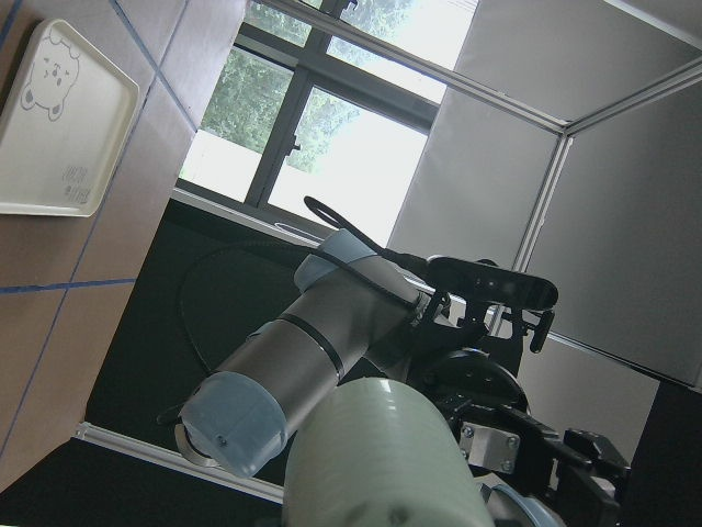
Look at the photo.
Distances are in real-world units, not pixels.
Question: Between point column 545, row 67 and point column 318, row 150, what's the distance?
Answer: 1.21m

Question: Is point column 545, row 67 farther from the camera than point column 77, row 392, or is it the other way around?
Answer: Point column 545, row 67

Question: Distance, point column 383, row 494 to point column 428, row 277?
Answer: 0.31m

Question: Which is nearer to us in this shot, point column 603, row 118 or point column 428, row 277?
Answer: Point column 428, row 277

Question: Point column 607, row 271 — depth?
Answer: 2.48m

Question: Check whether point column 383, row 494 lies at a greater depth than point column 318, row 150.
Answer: No

